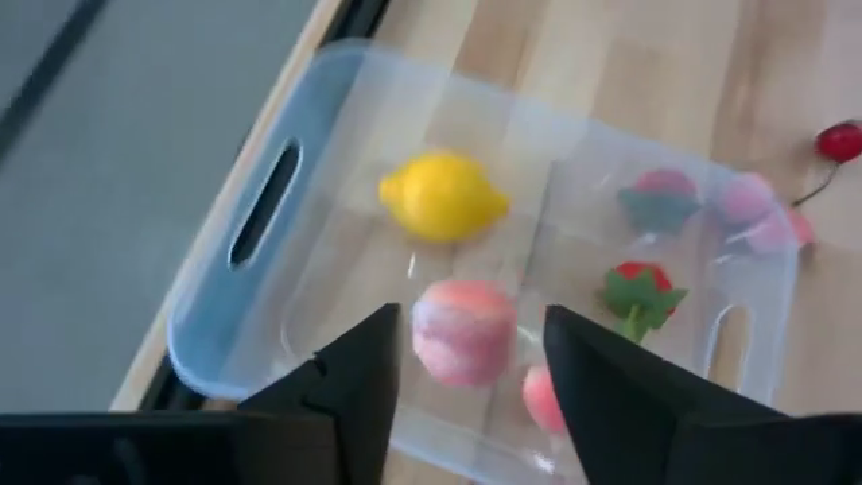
end effector move to the yellow lemon near x=442, y=197 (L/R, U/D, F/B):
left 7 mm / up 9 mm / forward 97 mm
finger-to-pink fruit near x=461, y=332 gap:
7 mm
